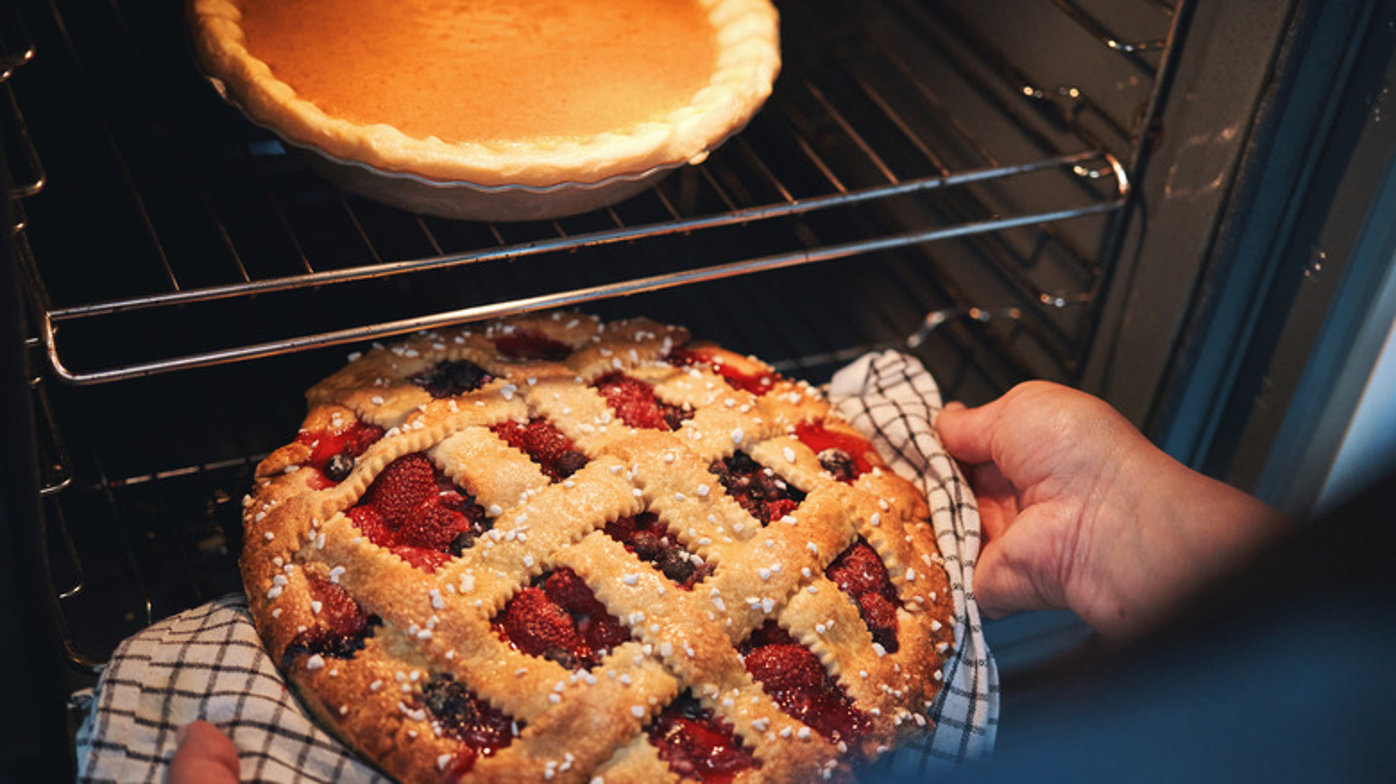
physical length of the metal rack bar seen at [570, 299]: 440 millimeters
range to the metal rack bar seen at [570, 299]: 690 millimeters
